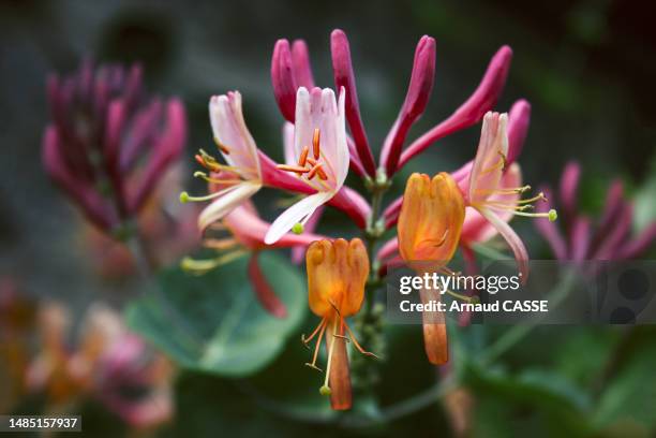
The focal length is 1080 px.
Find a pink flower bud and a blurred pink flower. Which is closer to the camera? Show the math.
Pink flower bud: at (351, 97), depth ≈ 18.7 cm
Blurred pink flower: at (109, 141), depth ≈ 24.6 cm
Comparison: 18.7 < 24.6
Closer to the camera: pink flower bud
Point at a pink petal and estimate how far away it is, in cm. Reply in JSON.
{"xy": [488, 158], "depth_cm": 17.7}
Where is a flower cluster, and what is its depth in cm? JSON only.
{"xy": [325, 175], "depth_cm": 17.8}
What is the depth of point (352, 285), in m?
0.17
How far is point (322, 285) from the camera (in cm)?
17.1
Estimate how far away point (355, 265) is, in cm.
17.0
